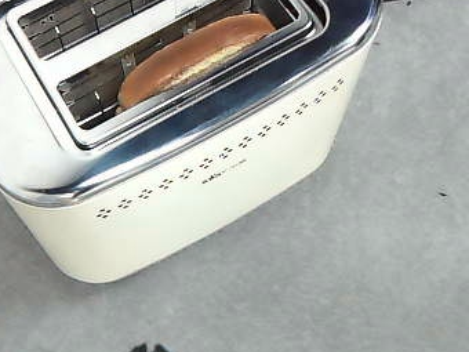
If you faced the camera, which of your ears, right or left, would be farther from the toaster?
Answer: left
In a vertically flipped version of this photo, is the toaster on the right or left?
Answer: left
